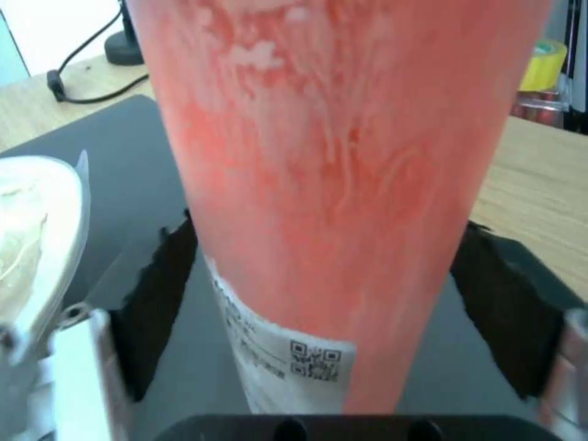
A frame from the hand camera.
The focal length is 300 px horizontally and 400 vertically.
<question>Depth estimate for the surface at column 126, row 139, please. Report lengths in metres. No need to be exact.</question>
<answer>0.39 m</answer>
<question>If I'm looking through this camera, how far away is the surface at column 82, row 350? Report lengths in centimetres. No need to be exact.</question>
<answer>7 cm</answer>
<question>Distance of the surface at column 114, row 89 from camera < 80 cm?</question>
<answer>yes</answer>
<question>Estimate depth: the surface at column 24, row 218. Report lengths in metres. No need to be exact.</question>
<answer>0.22 m</answer>
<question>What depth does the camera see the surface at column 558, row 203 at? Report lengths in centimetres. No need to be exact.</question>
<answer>28 cm</answer>
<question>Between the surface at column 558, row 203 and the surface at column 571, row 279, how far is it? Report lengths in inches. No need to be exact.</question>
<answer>3 in</answer>
